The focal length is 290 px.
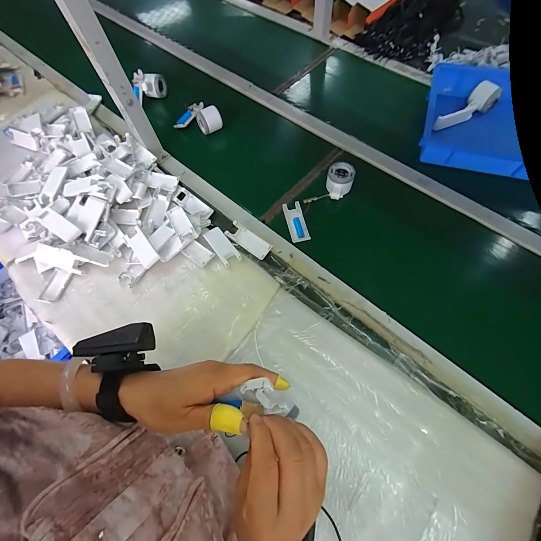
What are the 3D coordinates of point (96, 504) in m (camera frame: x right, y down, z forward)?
(-0.127, 0.172, 0.209)

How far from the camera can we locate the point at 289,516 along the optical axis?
210mm

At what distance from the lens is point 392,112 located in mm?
788

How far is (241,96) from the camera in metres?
0.86

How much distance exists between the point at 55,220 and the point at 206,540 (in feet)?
2.09

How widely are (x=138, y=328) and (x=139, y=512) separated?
149mm

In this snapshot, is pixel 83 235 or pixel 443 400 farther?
pixel 83 235

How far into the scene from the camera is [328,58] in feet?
2.85

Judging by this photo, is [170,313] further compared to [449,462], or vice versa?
[170,313]

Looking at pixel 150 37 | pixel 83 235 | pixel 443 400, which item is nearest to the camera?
pixel 443 400

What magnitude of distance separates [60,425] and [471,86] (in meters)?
1.04

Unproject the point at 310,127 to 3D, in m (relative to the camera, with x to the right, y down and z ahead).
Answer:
(0.106, -0.379, 0.757)

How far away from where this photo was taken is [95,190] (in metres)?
0.63

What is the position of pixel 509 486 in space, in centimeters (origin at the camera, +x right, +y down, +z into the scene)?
(34.6, 31.1, 41.2)

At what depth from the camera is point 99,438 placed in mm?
245

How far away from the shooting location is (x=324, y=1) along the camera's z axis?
88.8 centimetres

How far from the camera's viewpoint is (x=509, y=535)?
394mm

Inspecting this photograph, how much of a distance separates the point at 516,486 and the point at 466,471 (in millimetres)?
66

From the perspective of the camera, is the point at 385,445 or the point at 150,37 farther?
the point at 150,37

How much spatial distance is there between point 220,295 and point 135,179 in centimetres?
36.0

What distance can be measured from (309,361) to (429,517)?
0.27m

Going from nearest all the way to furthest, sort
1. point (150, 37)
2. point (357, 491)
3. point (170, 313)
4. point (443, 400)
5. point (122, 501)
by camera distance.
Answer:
point (122, 501)
point (357, 491)
point (443, 400)
point (170, 313)
point (150, 37)

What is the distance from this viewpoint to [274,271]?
1.927 ft
